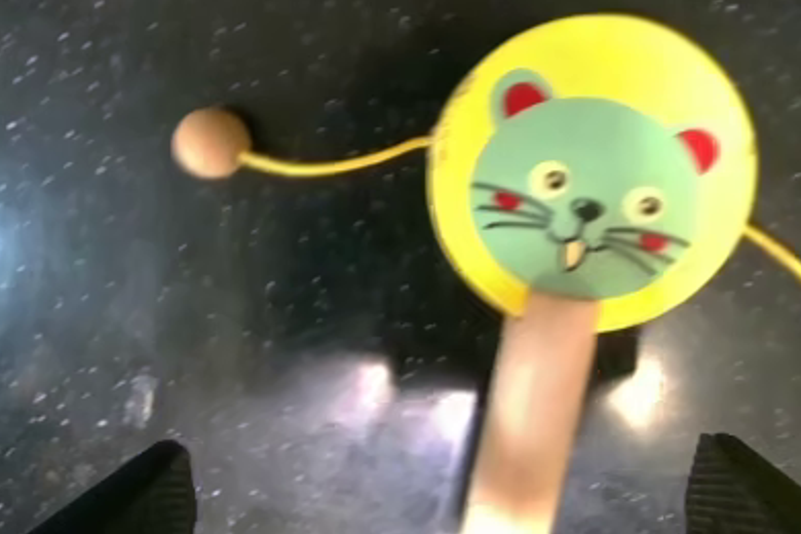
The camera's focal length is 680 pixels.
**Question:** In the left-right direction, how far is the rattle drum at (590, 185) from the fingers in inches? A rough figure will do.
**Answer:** right by 1 inch

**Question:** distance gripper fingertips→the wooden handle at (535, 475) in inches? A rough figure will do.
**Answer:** around 1 inch

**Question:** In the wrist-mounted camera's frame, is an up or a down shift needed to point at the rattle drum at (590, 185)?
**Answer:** up

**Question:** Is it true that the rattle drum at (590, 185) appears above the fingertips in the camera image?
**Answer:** yes

